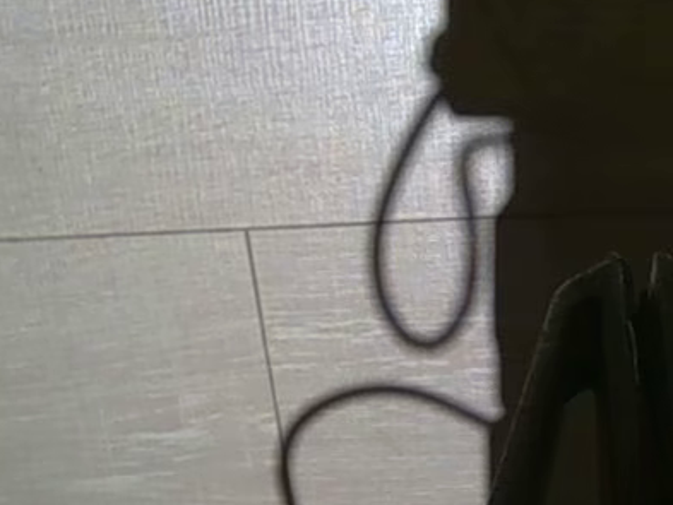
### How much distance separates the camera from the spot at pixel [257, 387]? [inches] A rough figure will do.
19 in.

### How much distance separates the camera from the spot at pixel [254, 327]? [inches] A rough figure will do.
19 in.

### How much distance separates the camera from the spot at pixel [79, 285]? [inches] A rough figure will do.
19 in.

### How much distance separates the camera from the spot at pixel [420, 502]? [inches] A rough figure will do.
19 in.

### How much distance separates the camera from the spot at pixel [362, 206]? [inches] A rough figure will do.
18 in.

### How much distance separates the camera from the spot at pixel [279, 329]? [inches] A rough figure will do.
18 in.

